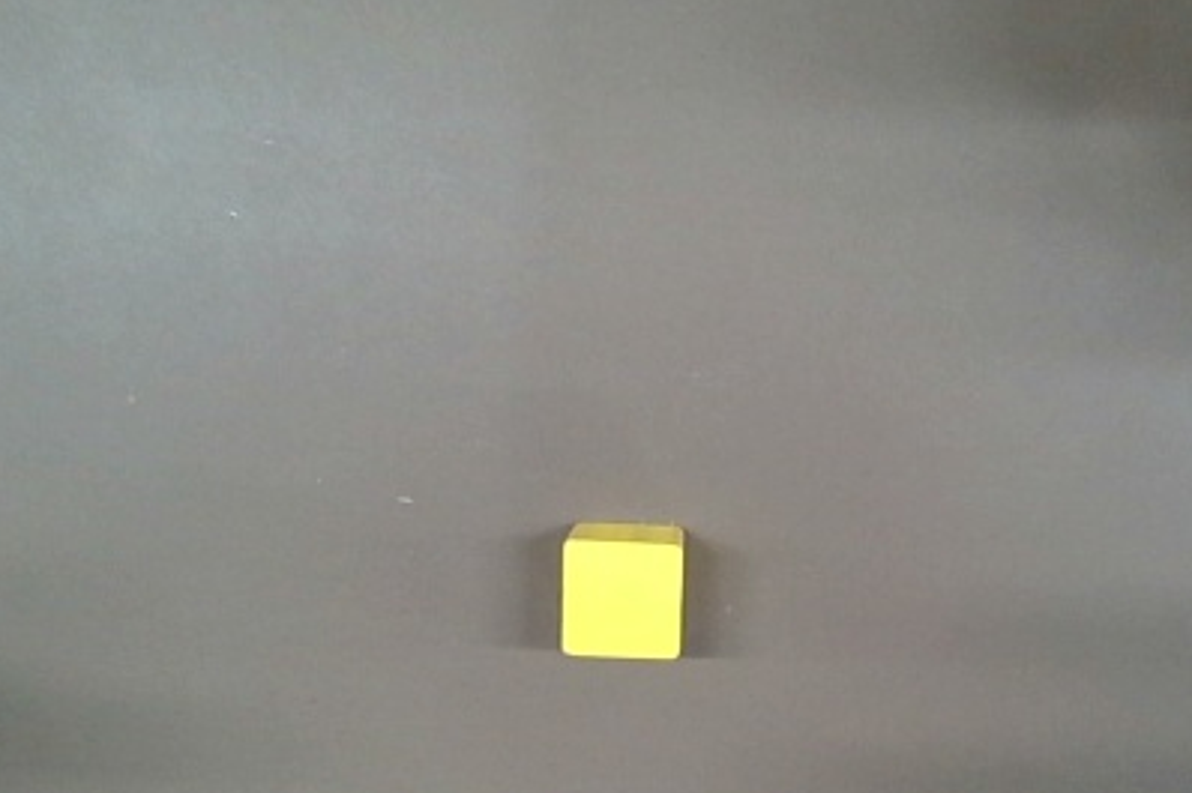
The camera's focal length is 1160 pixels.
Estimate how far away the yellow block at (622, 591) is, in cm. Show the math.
Real span ≈ 4.8 cm
Edge pixels: (564, 591), (681, 591)
Span in pixels = 681 - 564 = 117 px
Distance from the camera = focal length × real span / span in pixels = 1160 × 4.8 / 117 = 47.6 cm
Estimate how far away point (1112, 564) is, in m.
0.518
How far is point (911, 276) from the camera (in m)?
0.499
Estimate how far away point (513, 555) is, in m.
0.527
